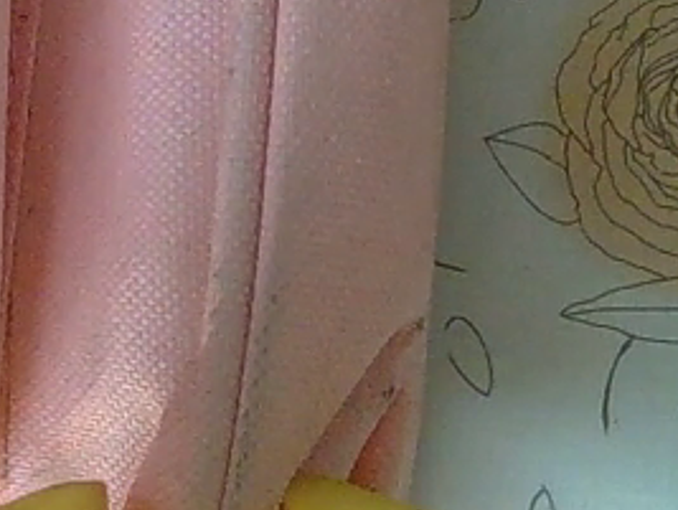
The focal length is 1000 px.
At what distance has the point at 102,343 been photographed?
9.5cm

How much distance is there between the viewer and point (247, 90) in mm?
88

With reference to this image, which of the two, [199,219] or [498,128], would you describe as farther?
[498,128]

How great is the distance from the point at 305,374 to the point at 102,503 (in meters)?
0.022

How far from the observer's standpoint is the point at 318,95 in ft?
0.299

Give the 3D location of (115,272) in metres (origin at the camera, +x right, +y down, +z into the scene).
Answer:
(-0.021, 0.002, 0.094)

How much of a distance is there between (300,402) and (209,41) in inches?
1.35

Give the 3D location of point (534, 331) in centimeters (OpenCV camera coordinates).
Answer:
(2.5, 1.0, 13.5)

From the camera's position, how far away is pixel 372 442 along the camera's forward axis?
0.105 m

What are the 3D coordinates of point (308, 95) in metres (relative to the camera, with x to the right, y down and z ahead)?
(-0.003, -0.015, 0.090)

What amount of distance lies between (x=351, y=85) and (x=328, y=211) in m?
0.012

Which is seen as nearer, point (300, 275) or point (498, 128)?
point (300, 275)

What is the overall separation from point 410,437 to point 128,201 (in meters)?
0.041

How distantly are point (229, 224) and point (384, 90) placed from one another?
0.85 inches

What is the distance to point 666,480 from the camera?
0.129m

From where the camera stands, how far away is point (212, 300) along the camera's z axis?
8.9 cm

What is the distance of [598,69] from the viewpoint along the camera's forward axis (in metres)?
0.133

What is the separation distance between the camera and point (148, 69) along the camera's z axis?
0.092m

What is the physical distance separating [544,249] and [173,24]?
0.064 metres

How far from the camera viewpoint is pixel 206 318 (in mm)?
89
